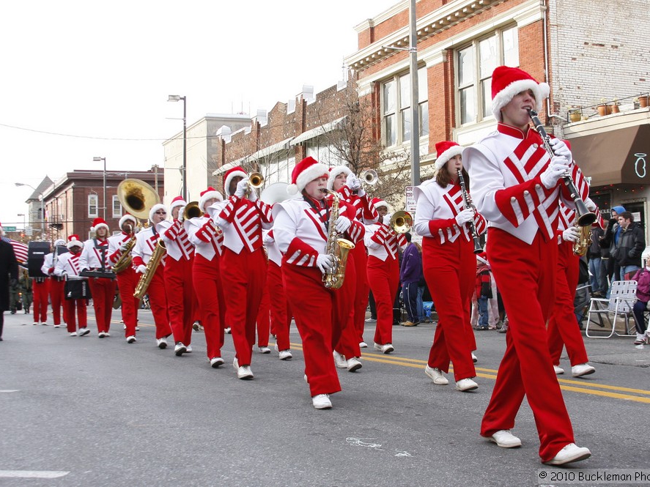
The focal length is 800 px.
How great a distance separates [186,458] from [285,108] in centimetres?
3539

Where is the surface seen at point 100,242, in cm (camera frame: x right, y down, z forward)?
(-443, -3, 1594)

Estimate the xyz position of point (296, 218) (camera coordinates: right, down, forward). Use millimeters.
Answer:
(-251, -219, 7075)

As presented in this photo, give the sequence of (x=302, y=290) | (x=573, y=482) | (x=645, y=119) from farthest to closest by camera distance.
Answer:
(x=645, y=119) > (x=302, y=290) > (x=573, y=482)

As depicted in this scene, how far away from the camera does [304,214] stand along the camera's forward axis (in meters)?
7.11

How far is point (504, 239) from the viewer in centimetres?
468

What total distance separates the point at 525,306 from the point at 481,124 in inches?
818

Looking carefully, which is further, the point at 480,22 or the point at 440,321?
the point at 480,22

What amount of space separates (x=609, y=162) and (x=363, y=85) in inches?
507

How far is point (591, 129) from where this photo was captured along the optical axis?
70.1ft

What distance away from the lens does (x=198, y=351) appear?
38.7 feet

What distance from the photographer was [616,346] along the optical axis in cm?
1162

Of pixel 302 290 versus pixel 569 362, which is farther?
pixel 569 362

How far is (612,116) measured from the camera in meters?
20.8

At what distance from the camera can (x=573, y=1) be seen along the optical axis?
22575mm

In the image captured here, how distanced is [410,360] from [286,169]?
30.1 metres

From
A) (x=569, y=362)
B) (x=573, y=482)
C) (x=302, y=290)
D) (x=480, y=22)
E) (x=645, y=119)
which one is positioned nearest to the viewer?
(x=573, y=482)

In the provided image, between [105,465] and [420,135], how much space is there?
2485 cm

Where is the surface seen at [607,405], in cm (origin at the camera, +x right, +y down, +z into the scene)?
(221, 127, 628)

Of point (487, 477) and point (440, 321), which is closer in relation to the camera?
point (487, 477)

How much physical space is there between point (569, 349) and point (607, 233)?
8.86 meters

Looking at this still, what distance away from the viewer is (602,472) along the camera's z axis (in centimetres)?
423

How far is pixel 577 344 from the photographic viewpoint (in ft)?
25.6
